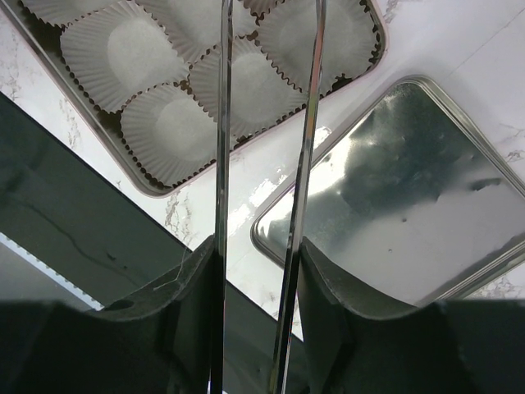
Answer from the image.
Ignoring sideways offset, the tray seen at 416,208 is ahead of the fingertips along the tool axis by 84mm.
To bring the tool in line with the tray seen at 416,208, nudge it right.
